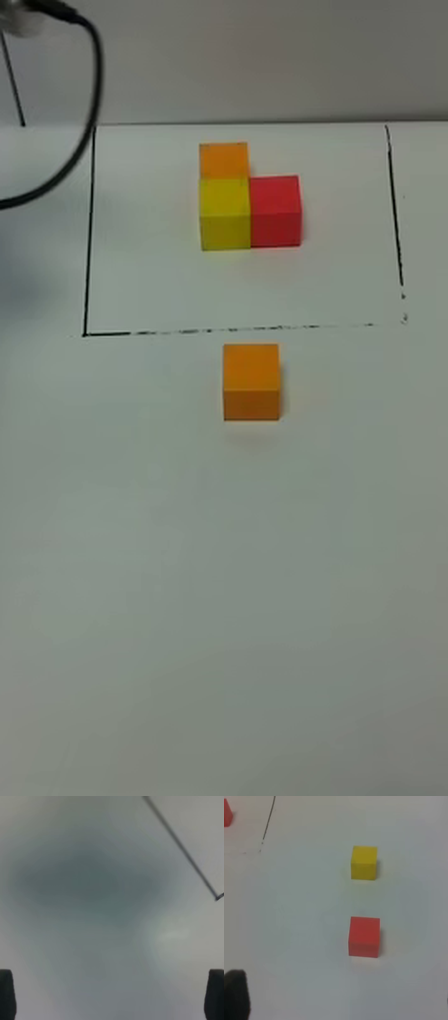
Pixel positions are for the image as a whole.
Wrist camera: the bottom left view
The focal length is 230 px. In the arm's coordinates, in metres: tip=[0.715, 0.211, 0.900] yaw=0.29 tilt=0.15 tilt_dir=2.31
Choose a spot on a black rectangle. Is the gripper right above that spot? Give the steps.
Black rectangle: at (216, 896)
Where the gripper would land: (113, 900)
Error right in the picture ≈ 0.108 m
Error up in the picture ≈ 0.006 m
Picture right, in the arm's axes = (cos(yaw), sin(yaw)) = (cos(0.29), sin(0.29)) = (0.958, 0.286)
Picture up, in the arm's axes = (-sin(yaw), cos(yaw)) = (-0.286, 0.958)
Move = error right * picture right + error up * picture up = 0.108 * (0.958, 0.286) + 0.006 * (-0.286, 0.958) = (0.102, 0.037) m
New position = tip + move = (0.715, 0.211) + (0.102, 0.037) = (0.817, 0.248) m
Distance to move = sqrt(0.102^2 + 0.037^2) = 0.109 m
Lined up (within 0.02 m)? 0.109 >= 0.02, so no
